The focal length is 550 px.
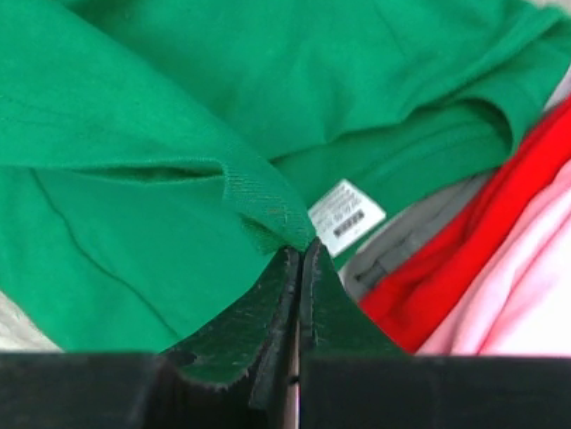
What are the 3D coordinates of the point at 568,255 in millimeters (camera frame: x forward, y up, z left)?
(206, -16, -109)

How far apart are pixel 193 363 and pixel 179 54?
17.7 cm

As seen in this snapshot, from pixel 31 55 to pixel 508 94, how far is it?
18.4 cm

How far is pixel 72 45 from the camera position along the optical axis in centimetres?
17.1

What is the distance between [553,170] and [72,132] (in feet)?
0.618

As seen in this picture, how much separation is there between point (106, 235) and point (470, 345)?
15.2 centimetres

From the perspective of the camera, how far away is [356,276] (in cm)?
25.2

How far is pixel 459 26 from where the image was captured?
0.248 meters

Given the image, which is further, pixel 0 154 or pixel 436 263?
pixel 436 263

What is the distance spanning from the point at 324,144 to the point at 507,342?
110 millimetres

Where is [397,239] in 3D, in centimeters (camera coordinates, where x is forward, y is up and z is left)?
(25.1, -1.1, -5.1)

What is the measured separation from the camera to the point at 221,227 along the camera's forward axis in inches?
9.32

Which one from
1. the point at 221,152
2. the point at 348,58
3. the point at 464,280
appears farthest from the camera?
the point at 348,58

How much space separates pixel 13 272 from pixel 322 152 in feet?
0.461

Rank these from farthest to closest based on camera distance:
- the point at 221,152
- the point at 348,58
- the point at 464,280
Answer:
the point at 348,58
the point at 464,280
the point at 221,152

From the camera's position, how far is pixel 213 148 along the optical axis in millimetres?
159

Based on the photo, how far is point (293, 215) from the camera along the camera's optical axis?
0.507 ft

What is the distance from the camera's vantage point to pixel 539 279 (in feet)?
0.662

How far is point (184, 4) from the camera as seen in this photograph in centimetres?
22.1

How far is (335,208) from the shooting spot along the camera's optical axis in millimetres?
243

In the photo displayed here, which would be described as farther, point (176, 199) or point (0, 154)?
point (176, 199)

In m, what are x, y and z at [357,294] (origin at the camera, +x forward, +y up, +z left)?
(0.248, -0.036, -0.033)

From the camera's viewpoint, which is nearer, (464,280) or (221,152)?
(221,152)
